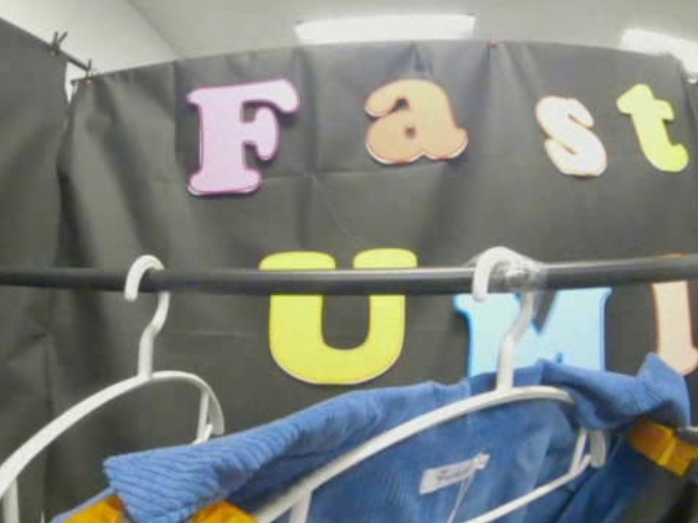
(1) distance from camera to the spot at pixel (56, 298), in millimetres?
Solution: That's 917mm.
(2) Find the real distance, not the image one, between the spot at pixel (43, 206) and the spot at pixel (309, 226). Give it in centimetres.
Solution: Roughly 65.9cm.
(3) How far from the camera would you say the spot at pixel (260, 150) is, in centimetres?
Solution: It's 109.7cm away.
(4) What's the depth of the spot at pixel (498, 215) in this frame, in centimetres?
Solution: Depth: 108.6cm.
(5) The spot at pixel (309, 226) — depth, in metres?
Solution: Roughly 1.058m.
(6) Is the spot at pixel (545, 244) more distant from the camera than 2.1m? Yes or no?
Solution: no
